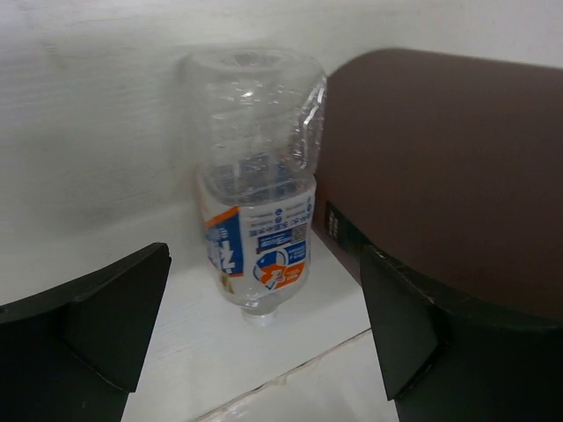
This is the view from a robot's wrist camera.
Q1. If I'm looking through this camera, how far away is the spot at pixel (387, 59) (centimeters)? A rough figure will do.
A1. 24 cm

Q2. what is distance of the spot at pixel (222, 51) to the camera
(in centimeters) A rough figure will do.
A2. 20 cm

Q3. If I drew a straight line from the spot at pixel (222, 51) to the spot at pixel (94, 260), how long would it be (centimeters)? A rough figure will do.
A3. 16 cm

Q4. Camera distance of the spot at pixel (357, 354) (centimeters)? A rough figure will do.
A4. 50 cm

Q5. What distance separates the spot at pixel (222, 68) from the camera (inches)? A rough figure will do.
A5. 7 in

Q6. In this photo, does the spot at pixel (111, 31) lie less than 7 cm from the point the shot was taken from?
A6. no

